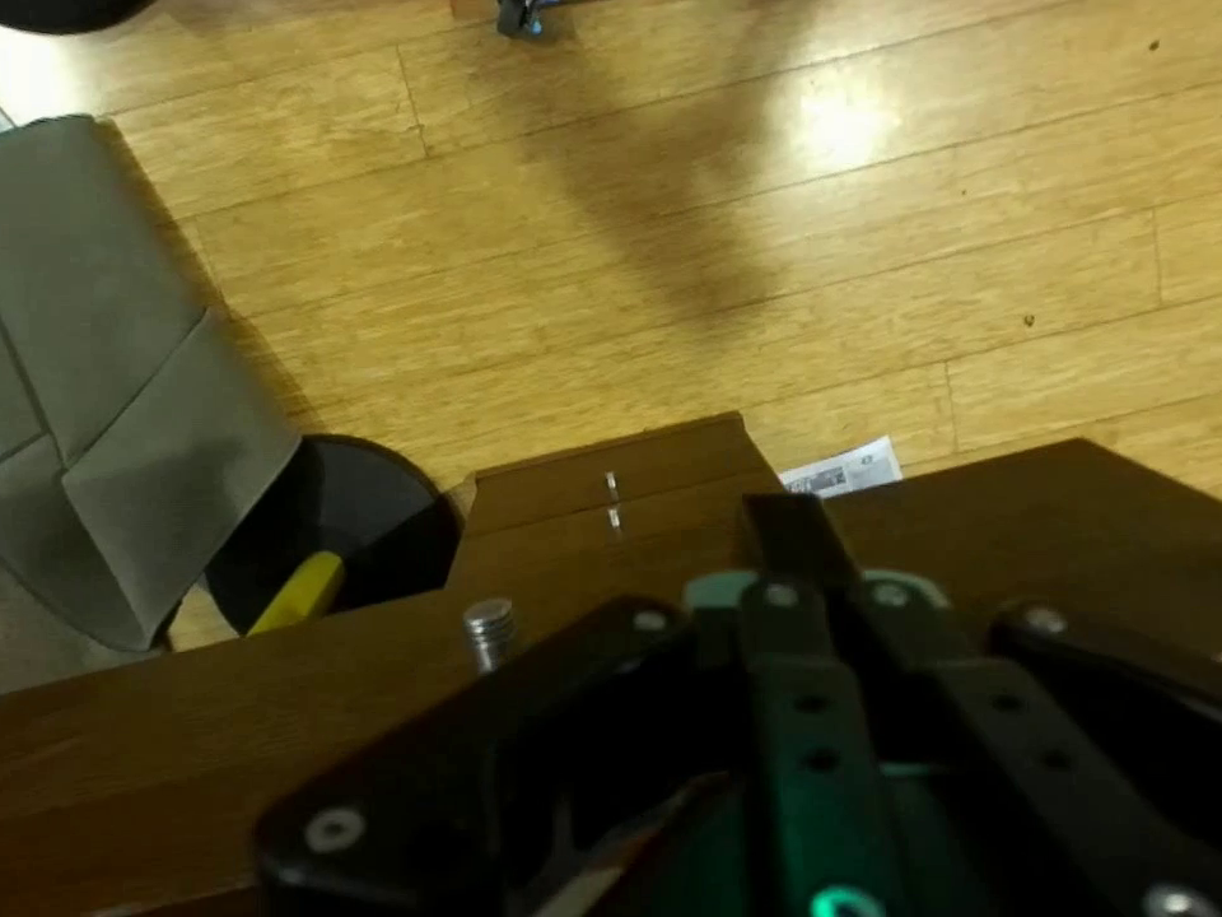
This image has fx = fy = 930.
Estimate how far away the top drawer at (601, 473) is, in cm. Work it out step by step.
True size ≈ 34.6 cm
Opposite edges: (474, 502), (750, 441)
Size in pixels = sqrt((750 - 474)^2 + (502 - 441)^2) = 283 px
Depth = focal length * true size / size in pixels = 930 * 34.6 / 283 = 113.7 cm
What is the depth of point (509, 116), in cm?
114.7
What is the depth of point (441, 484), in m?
1.29
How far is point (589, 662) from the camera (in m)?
0.11
